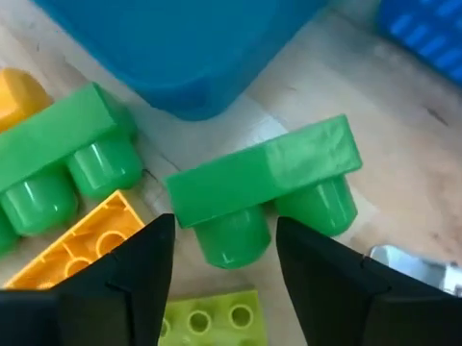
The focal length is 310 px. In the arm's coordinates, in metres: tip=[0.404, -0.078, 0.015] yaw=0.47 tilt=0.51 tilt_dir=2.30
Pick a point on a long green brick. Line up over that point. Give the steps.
Long green brick: at (5, 183)
Going straight down, the gripper lands at: (227, 228)
Gap right in the image ≈ -0.082 m
Gap up in the image ≈ 0.016 m
Image right, in the arm's axes = (cos(yaw), sin(yaw)) = (cos(0.47), sin(0.47)) = (0.892, 0.453)
Image up, in the arm's axes = (-sin(yaw), cos(yaw)) = (-0.453, 0.892)
Move = gap right × image right + gap up × image up = -0.082 × (0.892, 0.453) + 0.016 × (-0.453, 0.892) = (-0.080, -0.023) m
New position = tip + move = (0.404, -0.078) + (-0.080, -0.023) = (0.324, -0.101) m
Length of the move = √((-0.080)² + (-0.023)²) = 0.083 m
Already lined up (within 0.02 m)? 0.083 ≥ 0.02, so no
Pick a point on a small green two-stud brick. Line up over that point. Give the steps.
Small green two-stud brick: at (269, 187)
Going straight down, the gripper lands at: (227, 228)
Gap right in the image ≈ 0.014 m
Gap up in the image ≈ 0.013 m
Image right, in the arm's axes = (cos(yaw), sin(yaw)) = (cos(0.47), sin(0.47)) = (0.892, 0.453)
Image up, in the arm's axes = (-sin(yaw), cos(yaw)) = (-0.453, 0.892)
Move = gap right × image right + gap up × image up = 0.014 × (0.892, 0.453) + 0.013 × (-0.453, 0.892) = (0.007, 0.018) m
New position = tip + move = (0.404, -0.078) + (0.007, 0.018) = (0.411, -0.060) m
Length of the move = √(0.007² + 0.018²) = 0.019 m
Already lined up (within 0.02 m)? 0.019 < 0.02, so yes
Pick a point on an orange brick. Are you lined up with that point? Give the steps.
Orange brick: at (86, 241)
Going straight down, the gripper lands at: (227, 228)
Gap right in the image ≈ -0.055 m
Gap up in the image ≈ -0.006 m
Image right, in the arm's axes = (cos(yaw), sin(yaw)) = (cos(0.47), sin(0.47)) = (0.892, 0.453)
Image up, in the arm's axes = (-sin(yaw), cos(yaw)) = (-0.453, 0.892)
Move = gap right × image right + gap up × image up = -0.055 × (0.892, 0.453) + (-0.006) × (-0.453, 0.892) = (-0.046, -0.030) m
New position = tip + move = (0.404, -0.078) + (-0.046, -0.030) = (0.358, -0.108) m
Length of the move = √((-0.046)² + (-0.030)²) = 0.055 m
Lined up (within 0.02 m)? 0.055 ≥ 0.02, so no
